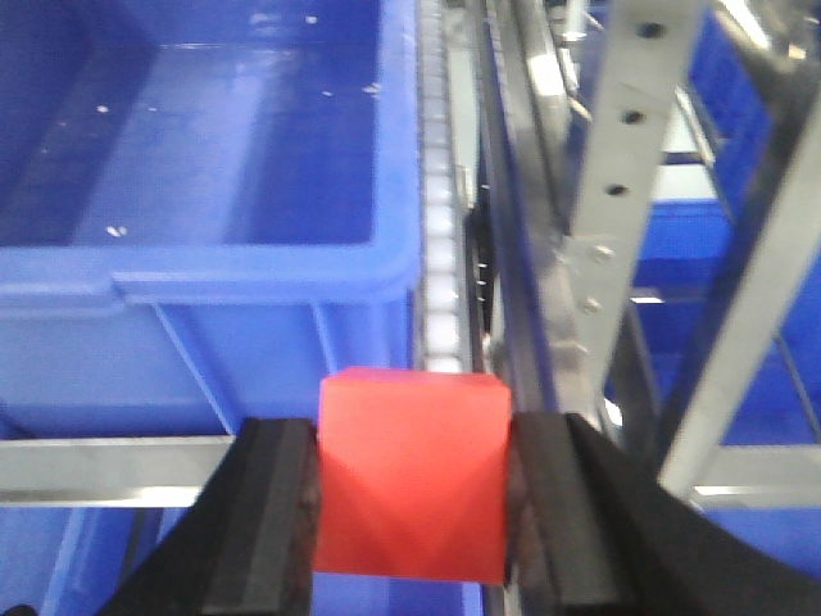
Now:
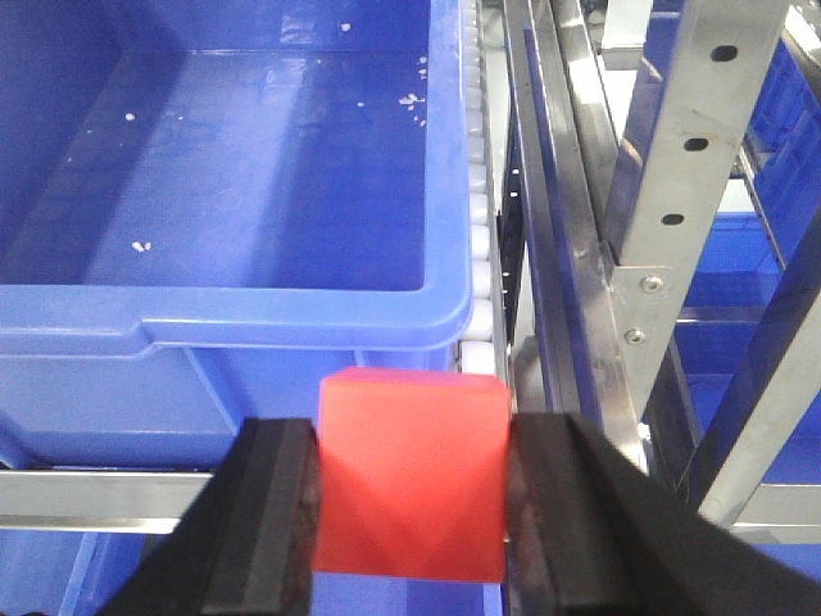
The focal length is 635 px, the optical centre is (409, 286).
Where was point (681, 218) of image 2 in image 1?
[625, 190]
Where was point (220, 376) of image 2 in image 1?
[190, 337]
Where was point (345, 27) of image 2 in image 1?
[312, 20]
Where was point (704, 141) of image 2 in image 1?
[640, 115]
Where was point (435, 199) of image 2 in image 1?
[387, 165]
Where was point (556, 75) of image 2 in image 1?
[516, 64]
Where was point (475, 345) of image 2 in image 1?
[440, 318]
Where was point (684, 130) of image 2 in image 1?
[620, 104]
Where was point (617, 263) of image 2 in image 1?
[568, 234]
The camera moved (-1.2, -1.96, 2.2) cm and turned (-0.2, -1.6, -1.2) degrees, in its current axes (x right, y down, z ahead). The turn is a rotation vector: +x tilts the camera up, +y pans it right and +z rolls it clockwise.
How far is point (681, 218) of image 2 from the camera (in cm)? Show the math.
In image 1: (625, 190)
Lens distortion: small
Without the rotation = (625, 190) rotated by (0.2, 1.6, 1.2) degrees = (647, 192)
Parallax in x = 647 − 681 = -34 px
Pixels from centre = 647 − 409 = 238 px
Depth = (focal length × move right − pixels from centre × move ahead) ÷ parallax = (635 × (-1.2) − 238 × 2.2) ÷ (-34) = (-762 − 523.6) ÷ (-34) = -1285.6 ÷ (-34) = 37.8 cm
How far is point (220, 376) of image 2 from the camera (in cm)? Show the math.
In image 1: (190, 337)
Lens distortion: small
Without the rotation = (190, 337) rotated by (0.2, 1.6, 1.2) degrees = (209, 330)
Parallax in y = 330 − 376 = -46 px
Pixels from centre = 330 − 286 = 44 px
Depth = (focal length × move down − pixels from centre × move ahead) ÷ parallax = (635 × (-1.96) − 44 × 2.2) ÷ (-46) = (-1244.6 − 96.8) ÷ (-46) = -1341.4 ÷ (-46) = 29.2 cm
